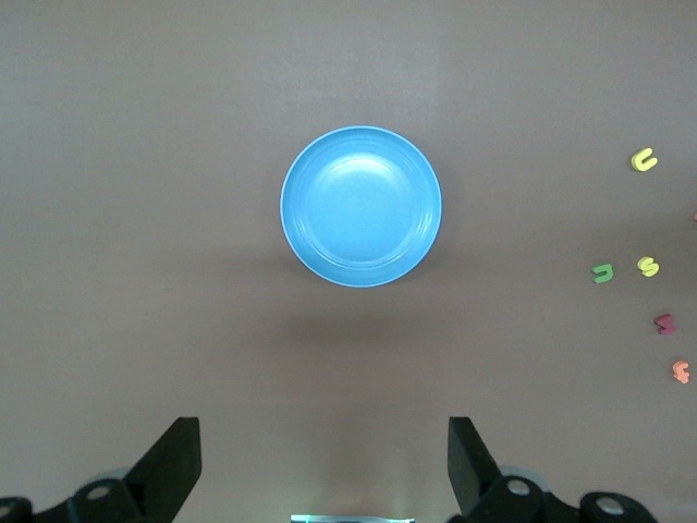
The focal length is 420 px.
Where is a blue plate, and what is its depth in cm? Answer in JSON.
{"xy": [362, 191], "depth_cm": 52.7}
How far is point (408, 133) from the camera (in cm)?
51.6
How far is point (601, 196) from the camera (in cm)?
53.4
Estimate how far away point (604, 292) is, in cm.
56.4
